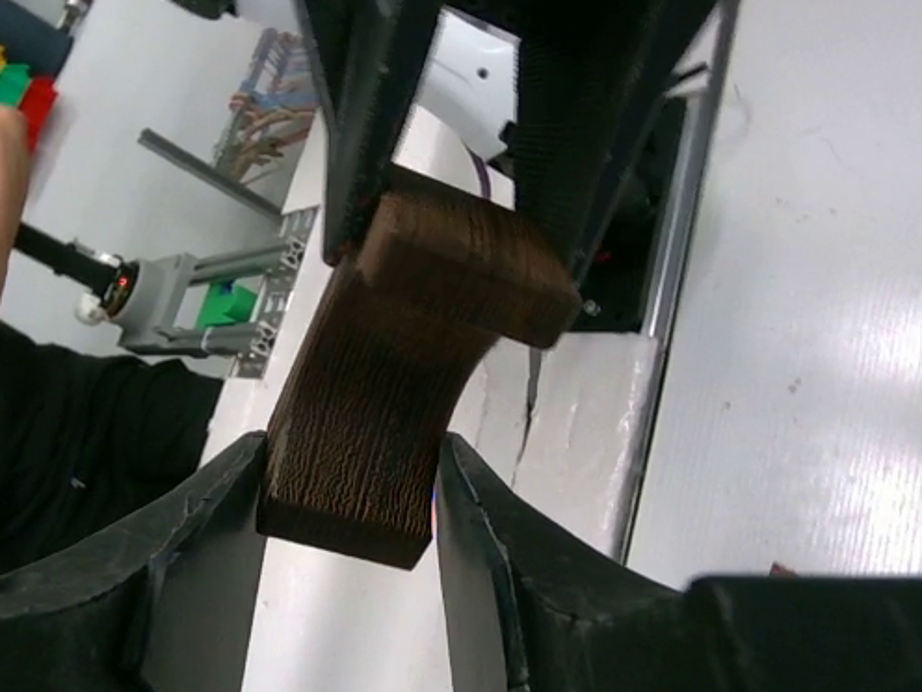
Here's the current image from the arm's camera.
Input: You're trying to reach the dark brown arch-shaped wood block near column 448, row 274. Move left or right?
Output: right
